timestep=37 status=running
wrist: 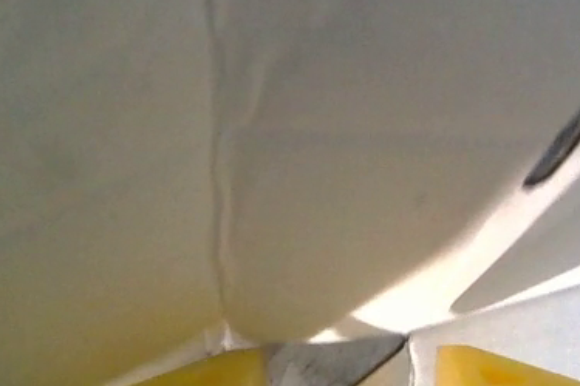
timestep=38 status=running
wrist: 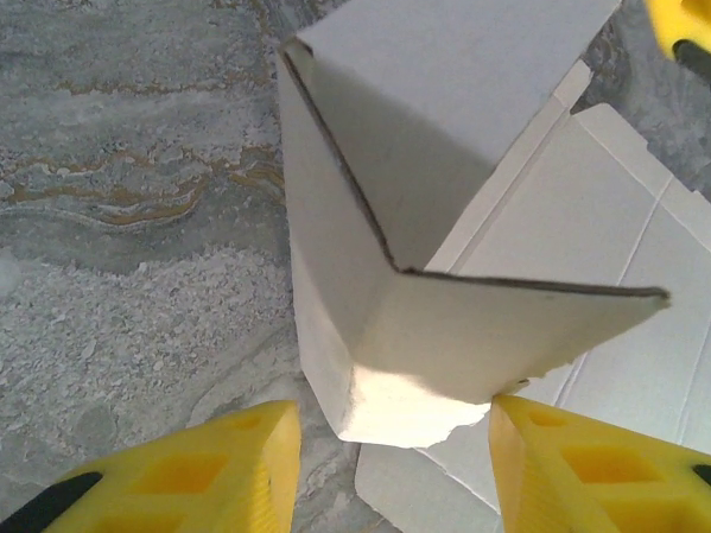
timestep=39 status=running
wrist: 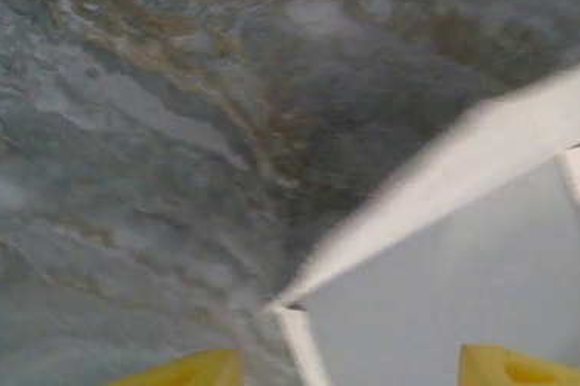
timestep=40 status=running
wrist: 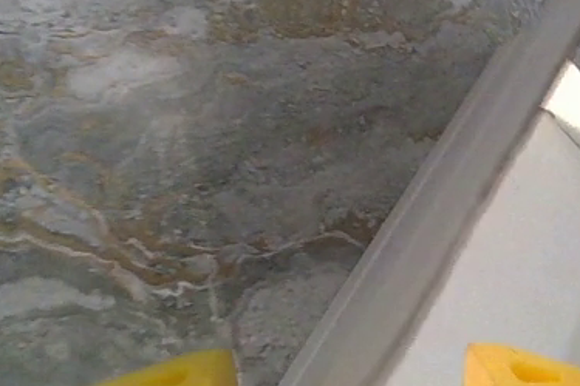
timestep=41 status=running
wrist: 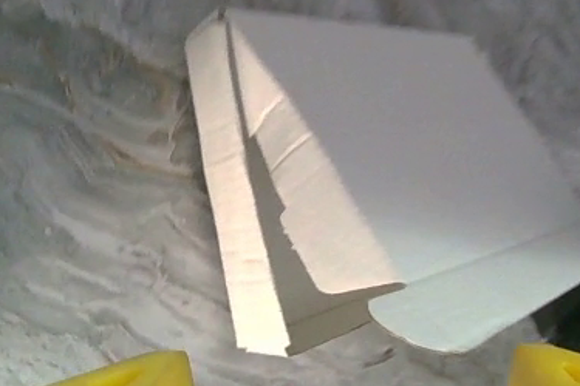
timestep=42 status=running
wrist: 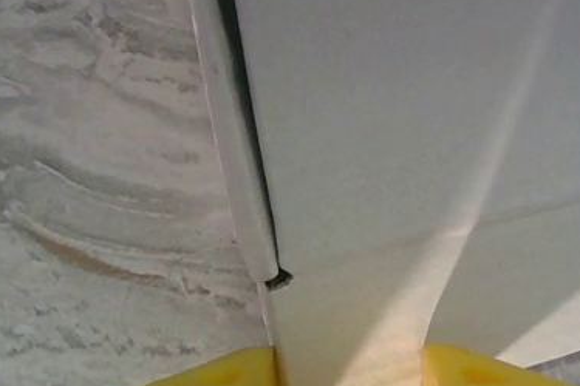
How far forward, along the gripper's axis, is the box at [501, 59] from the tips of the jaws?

Approximately 2 cm.

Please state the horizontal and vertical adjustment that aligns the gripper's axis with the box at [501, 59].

2 cm to the right, 5 cm up.

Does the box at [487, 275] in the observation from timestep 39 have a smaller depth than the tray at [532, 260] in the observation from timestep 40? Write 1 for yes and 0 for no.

0

